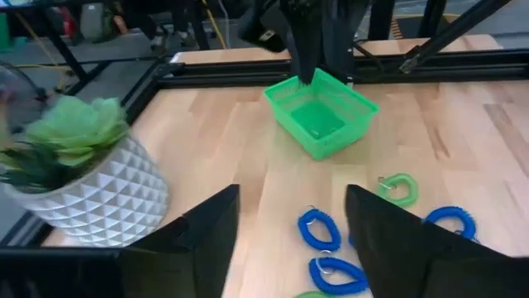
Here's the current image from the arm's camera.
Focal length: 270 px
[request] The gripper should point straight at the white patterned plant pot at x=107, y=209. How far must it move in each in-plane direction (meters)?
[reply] 0.184 left, then 0.103 down
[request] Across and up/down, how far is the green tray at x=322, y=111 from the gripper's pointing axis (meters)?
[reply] 0.086 right, then 0.038 down
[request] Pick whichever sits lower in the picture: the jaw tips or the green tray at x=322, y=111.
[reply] the jaw tips
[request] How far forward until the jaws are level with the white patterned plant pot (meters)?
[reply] 0.154
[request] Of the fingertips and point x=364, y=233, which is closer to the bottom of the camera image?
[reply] point x=364, y=233
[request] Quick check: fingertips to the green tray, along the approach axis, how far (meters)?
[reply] 0.366
